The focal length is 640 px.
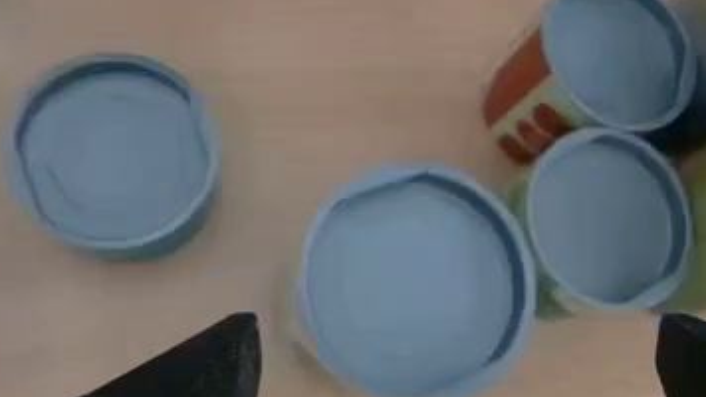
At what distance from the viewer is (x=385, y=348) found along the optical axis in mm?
162

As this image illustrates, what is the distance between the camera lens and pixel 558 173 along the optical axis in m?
0.213

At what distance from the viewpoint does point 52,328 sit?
218 millimetres

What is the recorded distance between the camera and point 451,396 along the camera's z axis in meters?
0.158

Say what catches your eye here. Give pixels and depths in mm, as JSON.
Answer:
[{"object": "wide can", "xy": [413, 280], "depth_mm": 167}]

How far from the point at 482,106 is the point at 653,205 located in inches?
3.36

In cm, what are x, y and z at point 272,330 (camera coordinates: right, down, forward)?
(-2.8, 4.7, 23.2)

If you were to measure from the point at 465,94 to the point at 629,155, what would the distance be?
3.10 inches

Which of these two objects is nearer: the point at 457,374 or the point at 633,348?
the point at 457,374

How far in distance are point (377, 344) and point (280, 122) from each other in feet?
0.392

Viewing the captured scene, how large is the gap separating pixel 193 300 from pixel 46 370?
0.050 metres

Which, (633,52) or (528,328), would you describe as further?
(633,52)

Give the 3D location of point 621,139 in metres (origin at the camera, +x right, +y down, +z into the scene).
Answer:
(0.094, -0.020, 0.218)

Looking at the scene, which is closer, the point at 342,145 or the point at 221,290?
the point at 221,290

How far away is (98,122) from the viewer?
212 mm

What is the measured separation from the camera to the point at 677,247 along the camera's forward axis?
0.698 feet

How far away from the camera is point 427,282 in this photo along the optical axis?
16.8 centimetres

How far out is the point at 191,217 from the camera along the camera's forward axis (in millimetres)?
209
